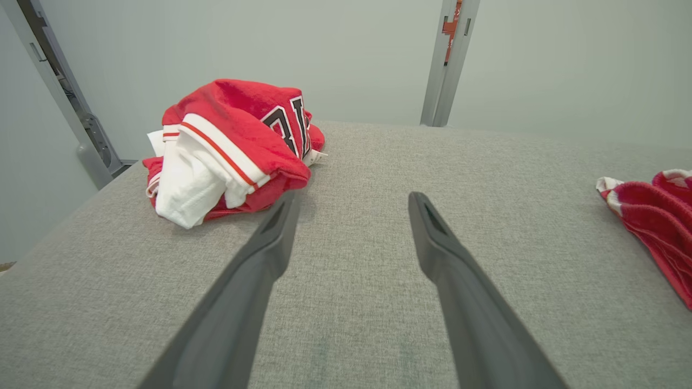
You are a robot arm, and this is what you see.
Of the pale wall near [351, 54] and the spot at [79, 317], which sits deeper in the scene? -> The pale wall near [351, 54].
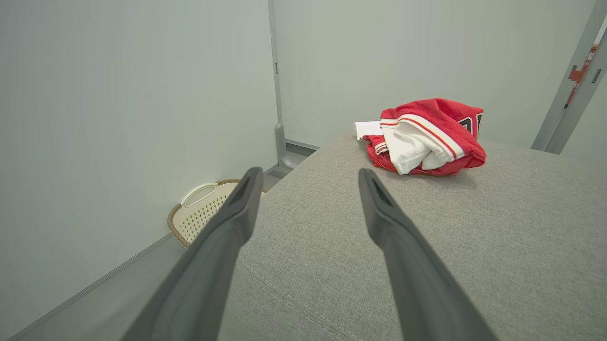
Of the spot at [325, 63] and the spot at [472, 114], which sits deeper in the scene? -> The spot at [325, 63].
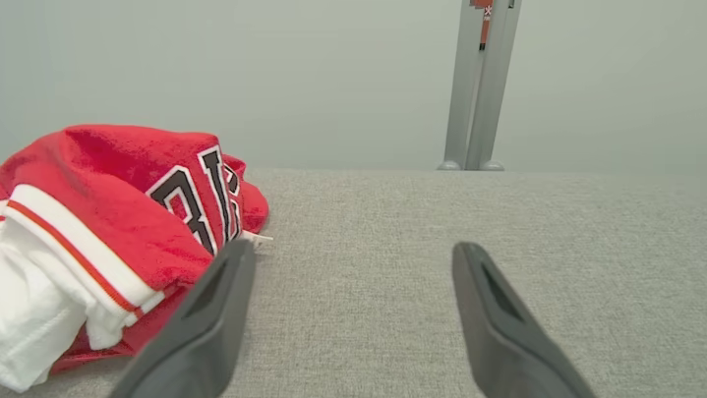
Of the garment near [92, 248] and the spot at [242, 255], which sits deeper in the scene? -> The garment near [92, 248].
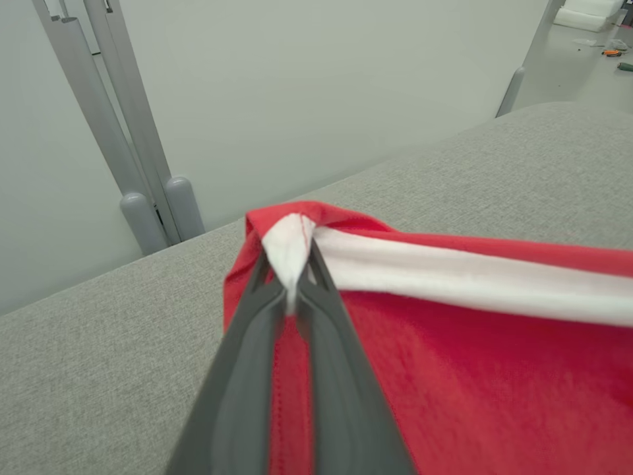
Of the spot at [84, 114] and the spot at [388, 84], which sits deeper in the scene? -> The spot at [388, 84].
